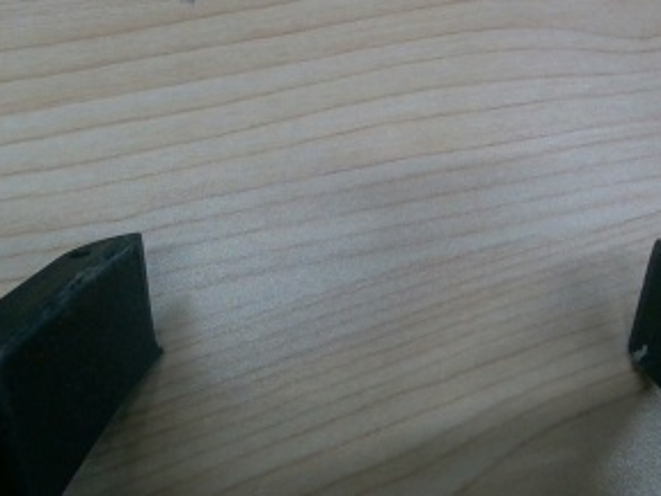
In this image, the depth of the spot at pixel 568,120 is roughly 11.7 cm.
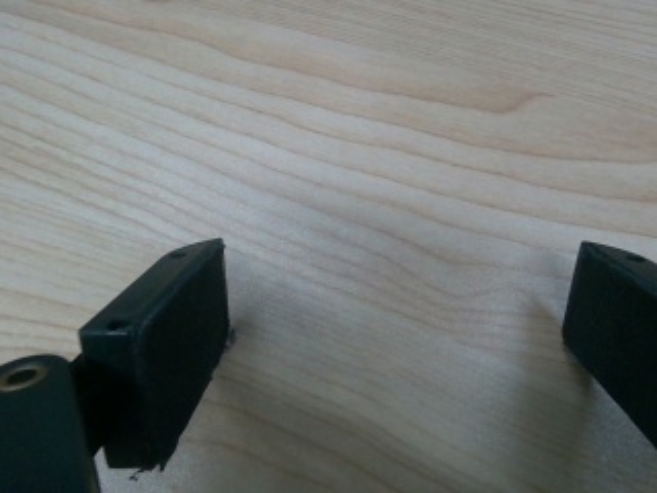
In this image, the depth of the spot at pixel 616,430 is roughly 9.0 cm.
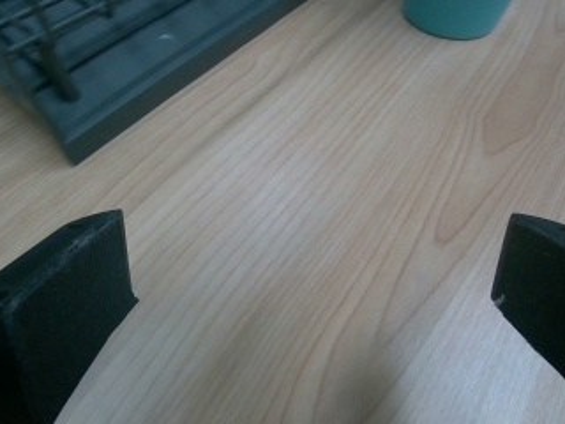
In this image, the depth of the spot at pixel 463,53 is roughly 22.3 cm.
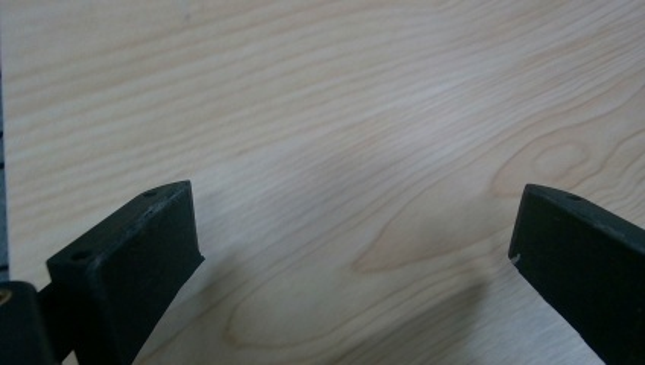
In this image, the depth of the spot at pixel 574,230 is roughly 7.1 cm.
